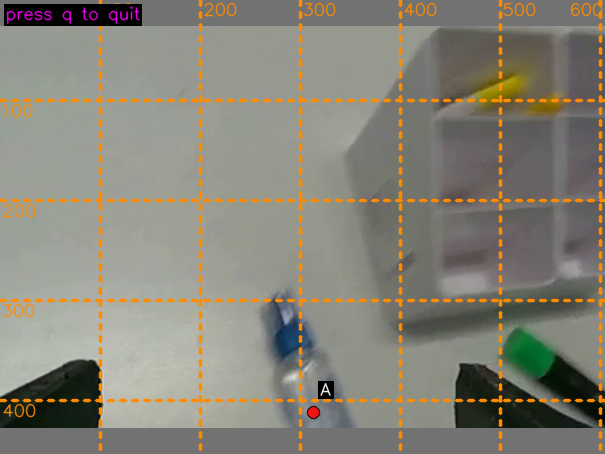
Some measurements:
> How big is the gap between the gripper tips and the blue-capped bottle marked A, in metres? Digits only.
0.248
